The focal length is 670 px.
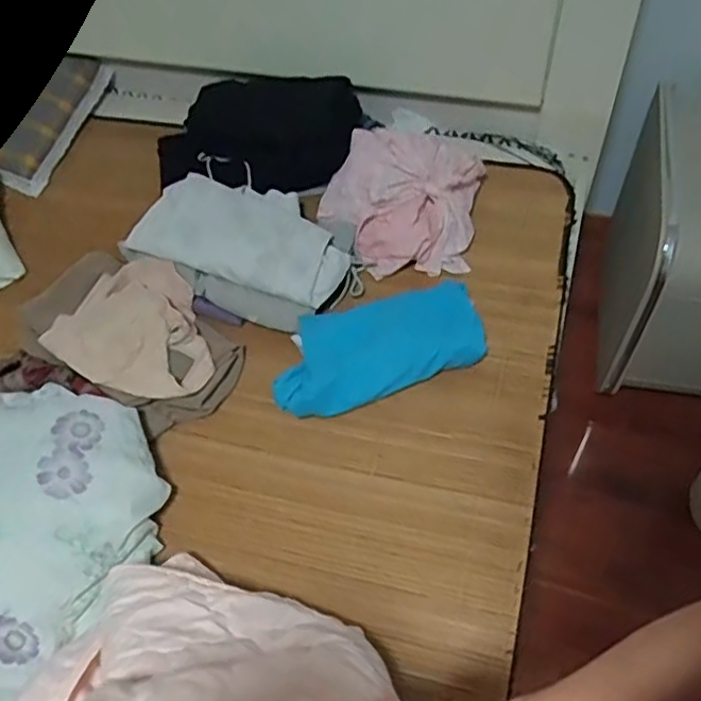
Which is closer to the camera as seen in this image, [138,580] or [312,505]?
[138,580]

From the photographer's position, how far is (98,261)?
1.058 metres

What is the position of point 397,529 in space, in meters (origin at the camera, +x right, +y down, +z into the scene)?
(0.062, 0.235, 0.879)

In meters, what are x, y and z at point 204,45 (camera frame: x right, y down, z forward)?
(-0.312, -0.653, 1.430)

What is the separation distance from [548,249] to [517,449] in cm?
38.6

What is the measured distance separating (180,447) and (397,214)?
499 millimetres

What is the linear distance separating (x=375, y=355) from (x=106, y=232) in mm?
534

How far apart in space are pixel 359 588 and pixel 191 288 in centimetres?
52.4

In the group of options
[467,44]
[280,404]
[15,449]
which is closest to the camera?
[15,449]

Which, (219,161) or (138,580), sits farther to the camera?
(219,161)

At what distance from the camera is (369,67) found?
1293 mm

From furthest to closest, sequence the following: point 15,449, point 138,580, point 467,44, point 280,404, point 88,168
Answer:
point 88,168
point 467,44
point 280,404
point 15,449
point 138,580

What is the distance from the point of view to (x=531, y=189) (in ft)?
3.750

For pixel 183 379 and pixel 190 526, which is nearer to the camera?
pixel 190 526

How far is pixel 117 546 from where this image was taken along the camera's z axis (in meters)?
0.829

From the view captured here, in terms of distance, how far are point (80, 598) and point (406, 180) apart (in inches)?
29.81

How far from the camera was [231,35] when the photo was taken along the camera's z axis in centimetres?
138.4

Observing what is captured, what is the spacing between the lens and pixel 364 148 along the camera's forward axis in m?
1.097

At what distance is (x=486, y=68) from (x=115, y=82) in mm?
755

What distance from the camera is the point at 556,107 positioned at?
3.829 feet

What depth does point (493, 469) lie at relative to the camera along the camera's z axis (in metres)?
0.902

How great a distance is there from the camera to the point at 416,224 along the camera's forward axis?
3.562 ft

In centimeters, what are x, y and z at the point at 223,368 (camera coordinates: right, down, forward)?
(-19.0, 2.6, 100.0)
